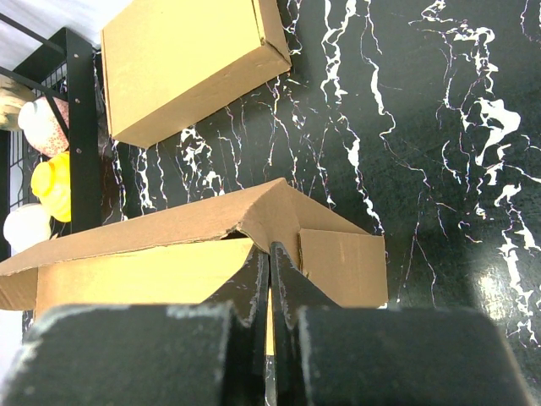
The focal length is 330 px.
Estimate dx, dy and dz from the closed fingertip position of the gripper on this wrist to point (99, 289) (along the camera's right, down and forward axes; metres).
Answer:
(-0.129, 0.043, 0.096)

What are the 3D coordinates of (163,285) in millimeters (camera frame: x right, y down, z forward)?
(-71, 51, 213)

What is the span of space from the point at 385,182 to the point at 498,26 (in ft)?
0.53

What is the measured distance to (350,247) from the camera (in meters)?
0.22

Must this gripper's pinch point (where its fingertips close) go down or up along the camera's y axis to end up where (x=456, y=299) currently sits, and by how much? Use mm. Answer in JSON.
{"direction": "down", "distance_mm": 60}

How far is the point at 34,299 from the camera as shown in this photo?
11.04 inches

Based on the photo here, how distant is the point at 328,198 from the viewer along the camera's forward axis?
348 millimetres

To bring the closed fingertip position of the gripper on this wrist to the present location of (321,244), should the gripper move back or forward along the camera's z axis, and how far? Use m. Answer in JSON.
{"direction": "forward", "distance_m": 0.032}

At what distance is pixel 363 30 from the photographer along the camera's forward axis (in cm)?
34.5

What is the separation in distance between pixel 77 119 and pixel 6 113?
20.5 centimetres

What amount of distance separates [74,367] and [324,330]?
24 mm

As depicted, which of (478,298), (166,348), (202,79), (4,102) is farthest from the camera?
(4,102)

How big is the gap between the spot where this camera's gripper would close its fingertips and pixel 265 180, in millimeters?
246

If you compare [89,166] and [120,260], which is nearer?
[120,260]

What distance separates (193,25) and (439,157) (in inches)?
12.27

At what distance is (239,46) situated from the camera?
34.9 centimetres

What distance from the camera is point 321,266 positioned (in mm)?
178

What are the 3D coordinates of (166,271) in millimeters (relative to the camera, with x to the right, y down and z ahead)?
(-70, 42, 213)

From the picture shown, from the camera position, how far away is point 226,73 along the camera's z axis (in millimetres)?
368

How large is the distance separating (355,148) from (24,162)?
69.7 cm

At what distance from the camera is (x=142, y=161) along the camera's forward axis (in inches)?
20.07

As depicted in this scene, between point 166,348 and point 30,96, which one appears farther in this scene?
point 30,96

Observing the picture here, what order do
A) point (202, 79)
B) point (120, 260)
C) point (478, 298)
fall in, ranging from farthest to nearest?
point (202, 79) > point (478, 298) > point (120, 260)

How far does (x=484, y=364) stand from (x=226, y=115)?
1.409ft

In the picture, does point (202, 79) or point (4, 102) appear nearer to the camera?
point (202, 79)

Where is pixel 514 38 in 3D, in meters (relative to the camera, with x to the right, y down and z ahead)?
(0.202, -0.141, 0.275)

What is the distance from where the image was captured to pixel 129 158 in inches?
20.73
